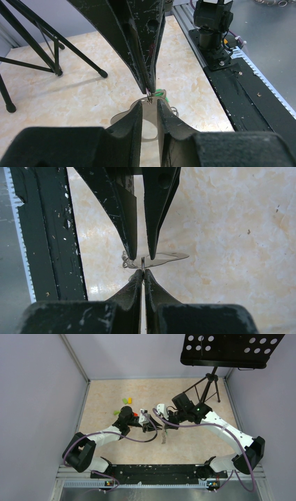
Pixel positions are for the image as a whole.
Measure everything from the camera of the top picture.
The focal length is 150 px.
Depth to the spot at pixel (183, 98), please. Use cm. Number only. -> 37.2
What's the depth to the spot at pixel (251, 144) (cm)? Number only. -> 3.2
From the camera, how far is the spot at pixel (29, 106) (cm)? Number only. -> 42.3
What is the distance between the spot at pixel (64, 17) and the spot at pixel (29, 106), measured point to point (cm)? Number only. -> 40.1
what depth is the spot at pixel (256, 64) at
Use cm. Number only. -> 40.4
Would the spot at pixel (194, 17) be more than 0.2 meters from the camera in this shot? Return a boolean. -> True
